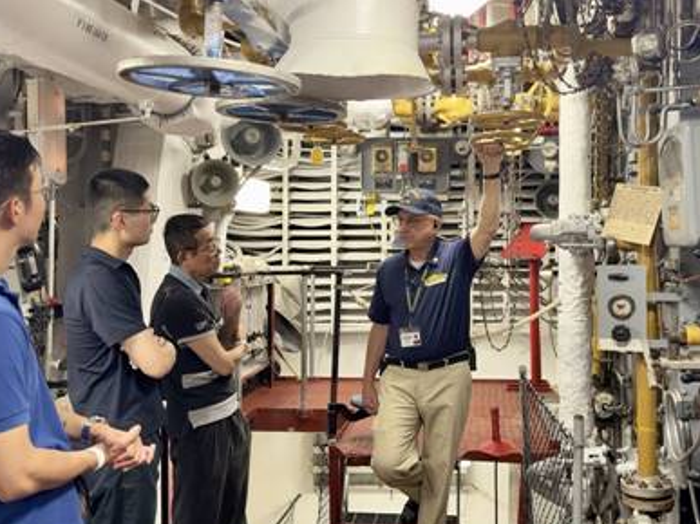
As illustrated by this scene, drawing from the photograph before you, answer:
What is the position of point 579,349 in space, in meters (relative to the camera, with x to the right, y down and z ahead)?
(1.05, 0.40, 3.10)

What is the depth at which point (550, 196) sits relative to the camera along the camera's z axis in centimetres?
587

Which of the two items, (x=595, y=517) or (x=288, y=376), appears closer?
(x=595, y=517)

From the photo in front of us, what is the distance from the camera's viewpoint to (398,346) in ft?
10.1

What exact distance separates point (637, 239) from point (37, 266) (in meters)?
2.39

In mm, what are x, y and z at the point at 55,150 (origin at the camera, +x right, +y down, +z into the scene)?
(-1328, -504, 3186)

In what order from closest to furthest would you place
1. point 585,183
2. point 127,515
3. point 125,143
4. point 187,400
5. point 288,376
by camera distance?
point 127,515
point 187,400
point 585,183
point 125,143
point 288,376

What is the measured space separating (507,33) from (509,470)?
4.36 m

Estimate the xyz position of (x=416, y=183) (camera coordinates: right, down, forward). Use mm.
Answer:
(534, -623, 5425)

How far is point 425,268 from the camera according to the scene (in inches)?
121

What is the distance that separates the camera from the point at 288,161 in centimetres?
600

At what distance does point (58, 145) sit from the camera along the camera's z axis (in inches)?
126

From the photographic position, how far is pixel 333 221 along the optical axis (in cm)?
628

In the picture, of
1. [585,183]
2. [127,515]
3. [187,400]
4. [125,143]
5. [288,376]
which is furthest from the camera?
[288,376]

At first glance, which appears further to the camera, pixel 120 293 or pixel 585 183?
pixel 585 183

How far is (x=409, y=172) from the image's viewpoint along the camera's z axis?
544 cm

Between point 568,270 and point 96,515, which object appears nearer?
point 96,515

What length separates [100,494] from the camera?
217 centimetres

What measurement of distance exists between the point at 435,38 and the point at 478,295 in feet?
12.7

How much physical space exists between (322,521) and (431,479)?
3068mm

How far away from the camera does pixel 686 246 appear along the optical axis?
211cm

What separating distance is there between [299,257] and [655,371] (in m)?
4.37

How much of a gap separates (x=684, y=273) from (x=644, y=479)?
2.33ft
